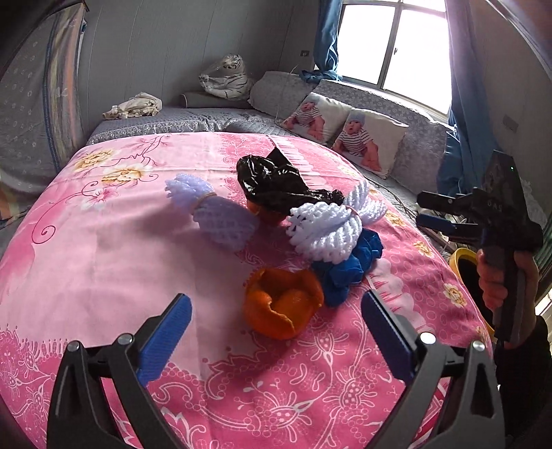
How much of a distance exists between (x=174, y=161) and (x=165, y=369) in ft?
1.129

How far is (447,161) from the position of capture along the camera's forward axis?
0.768 m

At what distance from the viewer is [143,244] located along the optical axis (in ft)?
0.628

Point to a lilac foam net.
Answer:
[214,214]

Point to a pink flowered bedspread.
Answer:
(104, 262)

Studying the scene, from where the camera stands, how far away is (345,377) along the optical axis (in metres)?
0.129

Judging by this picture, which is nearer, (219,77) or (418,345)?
(418,345)

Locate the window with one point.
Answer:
[396, 44]

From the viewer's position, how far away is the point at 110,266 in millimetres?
159

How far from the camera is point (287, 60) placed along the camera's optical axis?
74.27 inches

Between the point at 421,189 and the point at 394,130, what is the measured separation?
1.190ft

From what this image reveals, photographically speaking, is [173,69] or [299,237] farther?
[173,69]

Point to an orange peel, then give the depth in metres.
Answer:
(283, 307), 0.135 metres

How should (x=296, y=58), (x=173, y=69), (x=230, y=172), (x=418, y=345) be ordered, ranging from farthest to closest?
(x=296, y=58) → (x=173, y=69) → (x=230, y=172) → (x=418, y=345)

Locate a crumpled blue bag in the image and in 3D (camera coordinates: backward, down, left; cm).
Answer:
(351,265), at (-18.2, 2.8, -6.8)

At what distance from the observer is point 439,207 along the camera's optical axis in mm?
174

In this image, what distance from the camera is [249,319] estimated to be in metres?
0.137

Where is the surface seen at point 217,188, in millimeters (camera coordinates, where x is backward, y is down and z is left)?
(-297, -69, 85)

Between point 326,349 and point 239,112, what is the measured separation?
1.958 metres

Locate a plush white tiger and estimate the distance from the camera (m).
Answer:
[227, 77], 1.650 m

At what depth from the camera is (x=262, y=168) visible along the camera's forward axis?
8.62 inches

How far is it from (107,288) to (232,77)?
7.409 feet

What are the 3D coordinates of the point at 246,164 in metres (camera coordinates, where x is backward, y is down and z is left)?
(-0.215, -0.074, 0.032)
